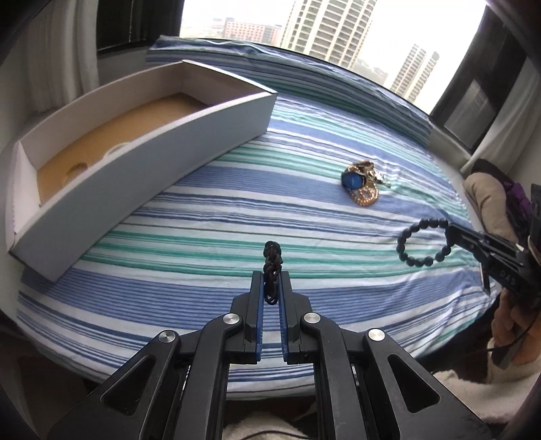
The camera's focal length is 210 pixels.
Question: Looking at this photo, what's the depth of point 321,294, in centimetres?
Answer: 25.3 centimetres.

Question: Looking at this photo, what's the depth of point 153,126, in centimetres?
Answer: 35.4 centimetres.

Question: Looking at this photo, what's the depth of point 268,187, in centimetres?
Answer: 33.3 centimetres.

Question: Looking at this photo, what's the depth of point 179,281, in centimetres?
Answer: 21.9 centimetres.

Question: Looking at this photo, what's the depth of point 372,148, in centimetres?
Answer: 51.8 centimetres.

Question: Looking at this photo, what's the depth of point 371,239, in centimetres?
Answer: 32.7 centimetres.

